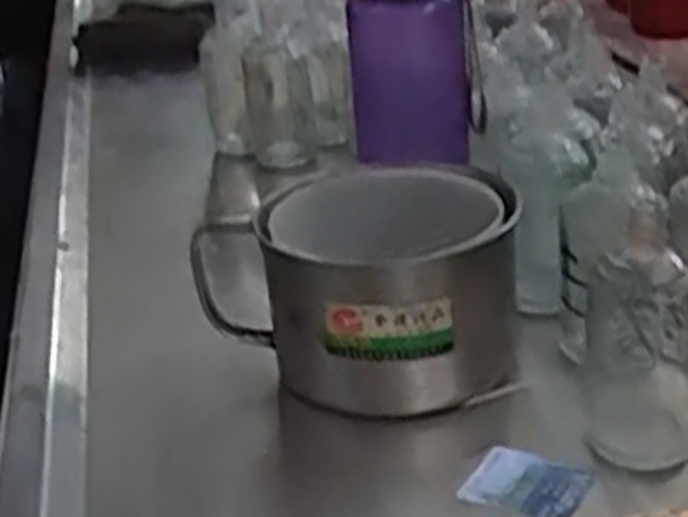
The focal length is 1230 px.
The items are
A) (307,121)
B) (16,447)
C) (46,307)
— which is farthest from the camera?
(307,121)

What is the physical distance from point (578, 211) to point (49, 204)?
0.41 meters

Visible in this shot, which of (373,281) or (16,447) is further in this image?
(16,447)

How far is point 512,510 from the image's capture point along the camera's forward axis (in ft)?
1.83

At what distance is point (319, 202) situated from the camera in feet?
2.20

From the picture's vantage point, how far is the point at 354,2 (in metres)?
0.75

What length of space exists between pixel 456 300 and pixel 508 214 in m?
0.06

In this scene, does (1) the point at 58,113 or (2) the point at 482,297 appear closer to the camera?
(2) the point at 482,297

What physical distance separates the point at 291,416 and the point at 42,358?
0.545 ft

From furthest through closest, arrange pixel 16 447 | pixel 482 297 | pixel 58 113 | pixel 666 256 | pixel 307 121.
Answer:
pixel 58 113 > pixel 307 121 > pixel 16 447 > pixel 482 297 > pixel 666 256

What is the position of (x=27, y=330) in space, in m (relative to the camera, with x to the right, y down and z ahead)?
(-0.191, 0.043, 0.741)

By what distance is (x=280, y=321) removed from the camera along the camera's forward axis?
24.80 inches

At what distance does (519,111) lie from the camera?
80.3 centimetres

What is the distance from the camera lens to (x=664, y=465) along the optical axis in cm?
57.4

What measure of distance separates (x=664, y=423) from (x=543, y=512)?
7.6cm

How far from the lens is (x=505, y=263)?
624 mm

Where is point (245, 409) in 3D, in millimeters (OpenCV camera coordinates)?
(-53, 81, 662)

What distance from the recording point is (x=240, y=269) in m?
0.90

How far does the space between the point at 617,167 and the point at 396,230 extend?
5.14 inches

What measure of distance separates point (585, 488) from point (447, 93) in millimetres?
324

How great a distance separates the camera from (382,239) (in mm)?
687

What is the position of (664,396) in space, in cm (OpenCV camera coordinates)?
(15.3, 6.6, 58.2)

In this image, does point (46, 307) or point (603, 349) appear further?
point (46, 307)
